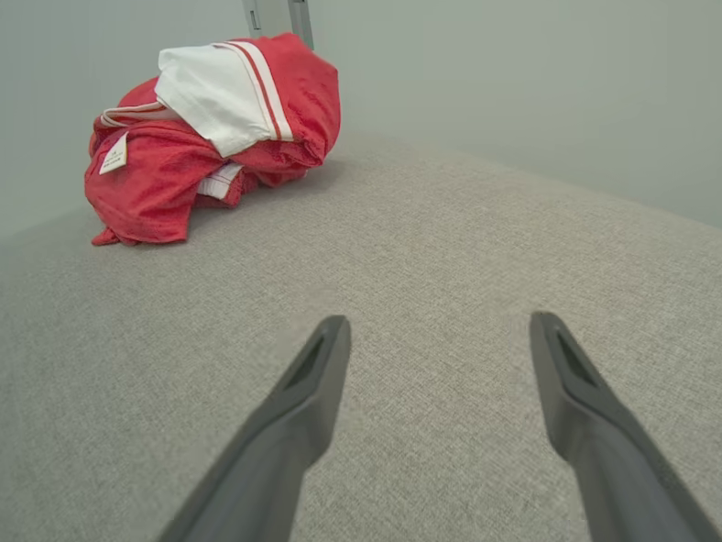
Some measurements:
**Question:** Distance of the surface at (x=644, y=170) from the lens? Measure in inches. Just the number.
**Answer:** 24.7

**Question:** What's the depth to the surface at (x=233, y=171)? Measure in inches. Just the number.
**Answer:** 15.8

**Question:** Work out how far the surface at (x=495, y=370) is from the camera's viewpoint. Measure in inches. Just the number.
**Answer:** 8.6

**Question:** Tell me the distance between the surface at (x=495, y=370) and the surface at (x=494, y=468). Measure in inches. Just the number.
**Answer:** 2.1

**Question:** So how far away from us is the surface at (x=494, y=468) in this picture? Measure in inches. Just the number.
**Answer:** 7.0

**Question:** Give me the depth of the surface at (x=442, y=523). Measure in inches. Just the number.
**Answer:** 6.5

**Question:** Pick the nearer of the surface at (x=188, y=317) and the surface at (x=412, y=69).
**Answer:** surface at (x=188, y=317)

